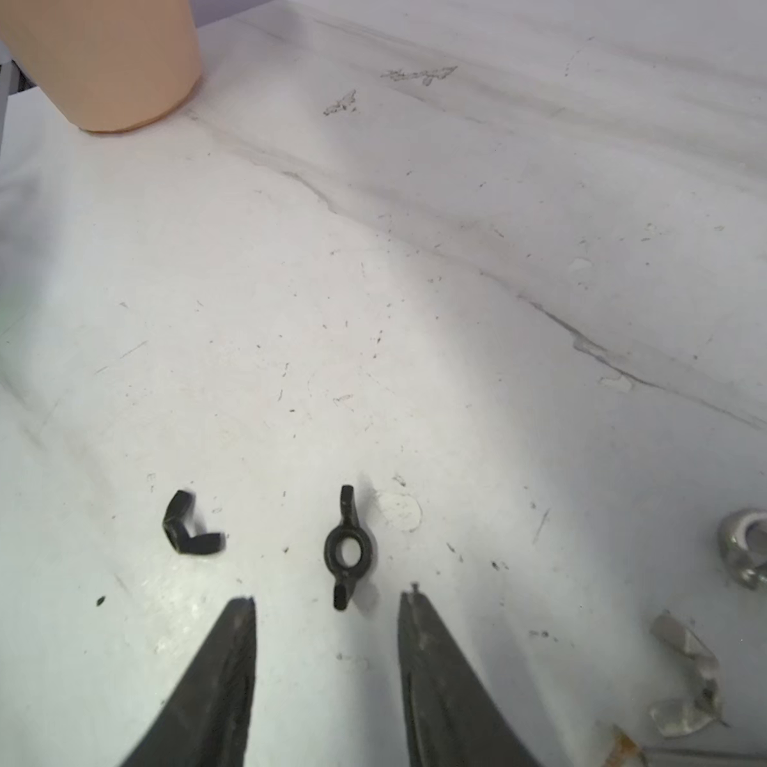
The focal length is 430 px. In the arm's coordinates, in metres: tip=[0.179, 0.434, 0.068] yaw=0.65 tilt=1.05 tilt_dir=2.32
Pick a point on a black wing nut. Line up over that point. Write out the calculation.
Black wing nut: at (349, 547)
Going straight down, the gripper lands at: (341, 632)
Offset right in the image ≈ 0.004 m
Offset up in the image ≈ 0.023 m
Image right, in the arm's axes = (cos(yaw), sin(yaw)) = (cos(0.65), sin(0.65)) = (0.796, 0.605)
Image up, in the arm's axes = (-sin(yaw), cos(yaw)) = (-0.605, 0.796)
Move = offset right × image right + offset up × image up = 0.004 × (0.796, 0.605) + 0.023 × (-0.605, 0.796) = (-0.011, 0.021) m
Goal = tip + move = (0.179, 0.434) + (-0.011, 0.021) = (0.168, 0.455) m
Length of the move = √((-0.011)² + 0.021²) = 0.024 m
Lined up before moving (within 0.02 m)? 0.024 ≥ 0.02, so no
